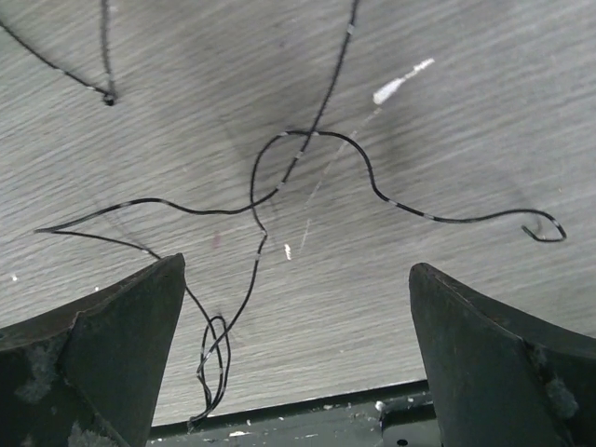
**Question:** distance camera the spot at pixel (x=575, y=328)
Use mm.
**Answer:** 186 millimeters

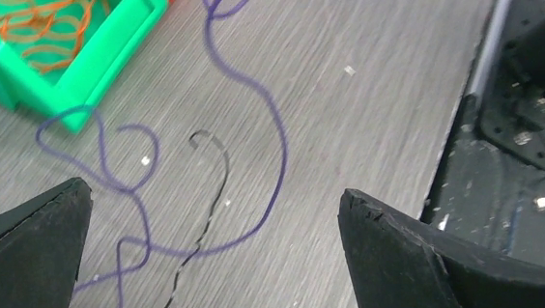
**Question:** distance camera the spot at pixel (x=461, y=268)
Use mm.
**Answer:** 80 millimeters

